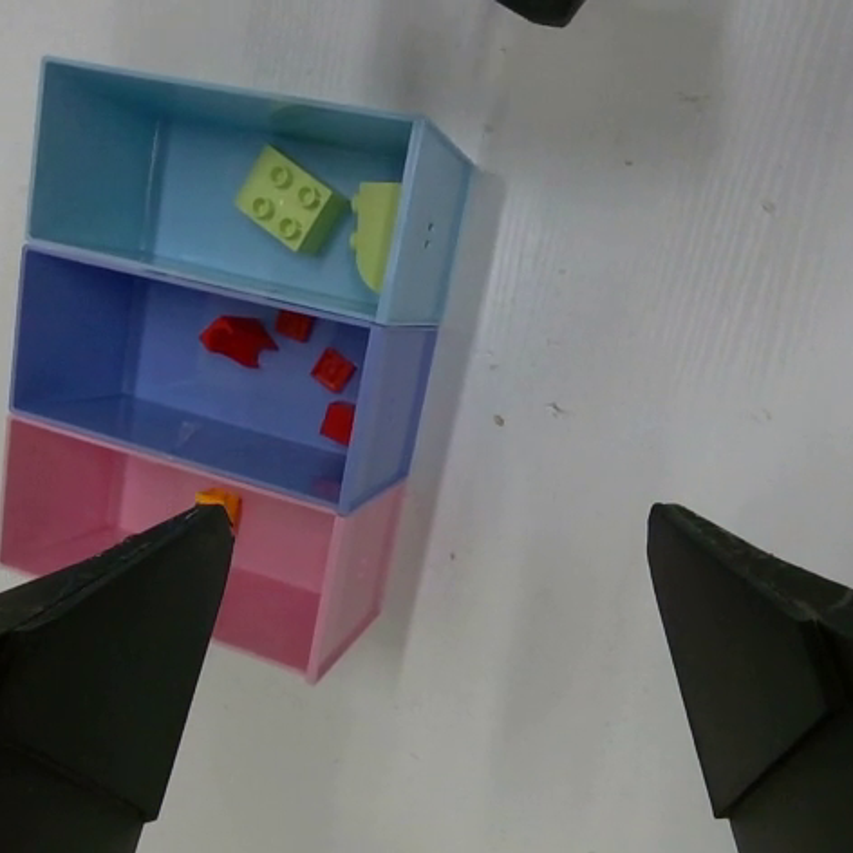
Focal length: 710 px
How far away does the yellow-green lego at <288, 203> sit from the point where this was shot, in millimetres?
Close to 313mm.
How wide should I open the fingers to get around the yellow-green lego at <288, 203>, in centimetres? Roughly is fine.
That'd be about 4cm.
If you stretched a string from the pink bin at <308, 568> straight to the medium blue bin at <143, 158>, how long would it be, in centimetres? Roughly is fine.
About 22cm, straight-line.
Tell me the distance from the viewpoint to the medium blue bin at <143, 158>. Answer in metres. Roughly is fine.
0.34m, roughly.
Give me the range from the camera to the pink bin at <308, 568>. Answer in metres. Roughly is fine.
It's roughly 0.36m from the lens.
